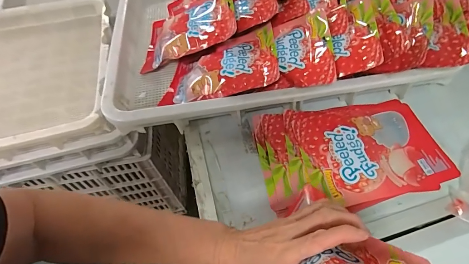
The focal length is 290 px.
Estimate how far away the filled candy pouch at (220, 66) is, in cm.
49.7
